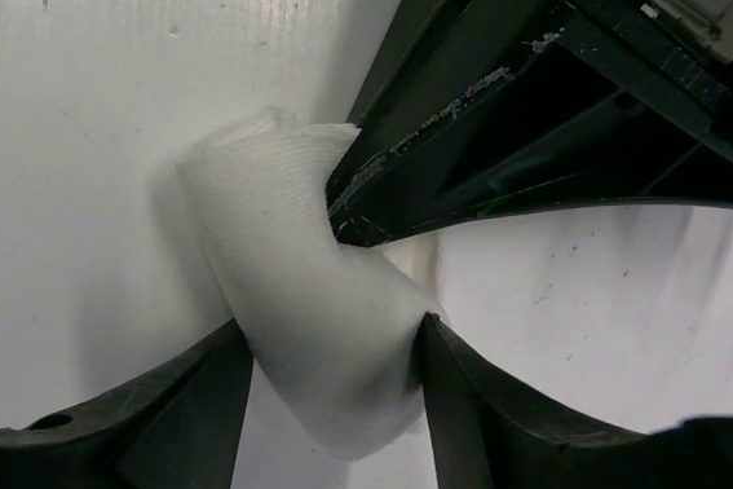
What is the Euclidean distance from the gripper fingertips to the plain white fabric sock at column 330, row 316? Measure in centimeters. Answer: 1.8 centimeters
